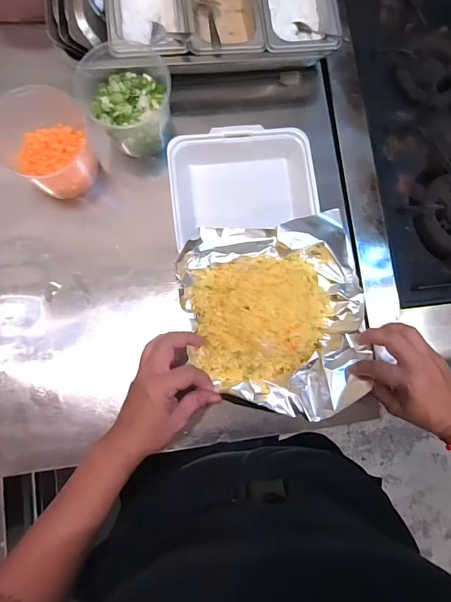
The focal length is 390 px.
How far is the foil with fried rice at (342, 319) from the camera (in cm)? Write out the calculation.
Edge pixels: (310, 215), (308, 422)
Physical size ≈ 25.9 cm
Size in the image = √((310 − 308)² + (422 − 215)²) = 207 px
Depth = focal length × physical size / size in the image = 390 × 25.9 / 207 = 48.8 cm
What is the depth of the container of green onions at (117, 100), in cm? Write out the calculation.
Edge pixels: (136, 50), (136, 159)
Physical size ≈ 14.9 cm
Size in the image = 159 − 50 = 109 px
Depth = focal length × physical size / size in the image = 390 × 14.9 / 109 = 53.3 cm
